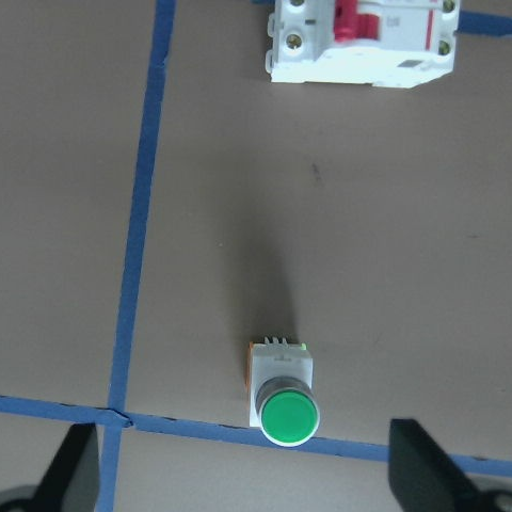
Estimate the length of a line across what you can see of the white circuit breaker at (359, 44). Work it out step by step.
Real span ≈ 8.0 cm
Edge pixels: (271, 44), (456, 44)
Span in the image = 456 − 271 = 185 px
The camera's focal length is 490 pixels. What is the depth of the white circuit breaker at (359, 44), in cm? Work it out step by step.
Depth = focal length × real span / span in the image = 490 × 8.0 / 185 = 21.2 cm
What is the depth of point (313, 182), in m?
0.27
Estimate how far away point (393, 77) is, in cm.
24.0
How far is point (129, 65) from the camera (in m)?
0.26
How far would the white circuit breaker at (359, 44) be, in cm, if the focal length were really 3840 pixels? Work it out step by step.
Depth = focal length × real span / span in the image = 3840 × 8.0 / 185 = 166.1 cm
